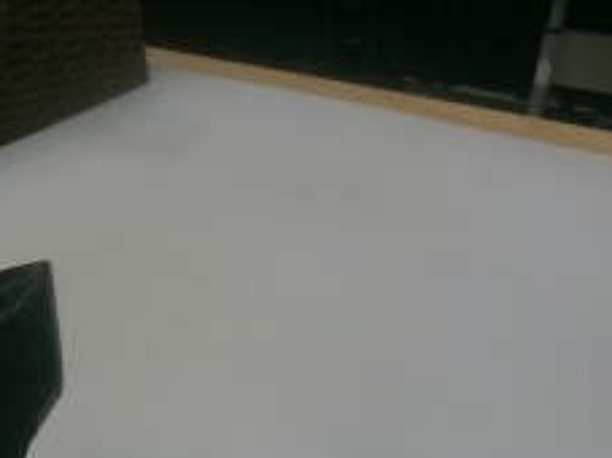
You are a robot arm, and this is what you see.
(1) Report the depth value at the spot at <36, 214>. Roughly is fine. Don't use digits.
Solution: Thirty-six centimetres.
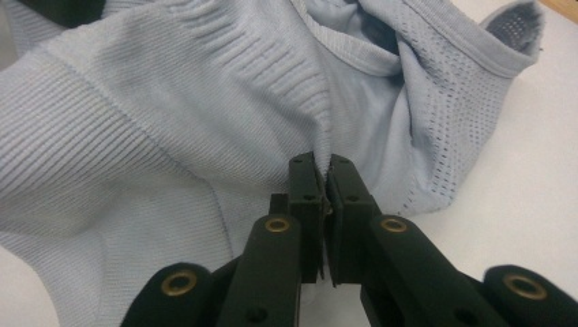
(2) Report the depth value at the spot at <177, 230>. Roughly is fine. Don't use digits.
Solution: Thirteen centimetres.
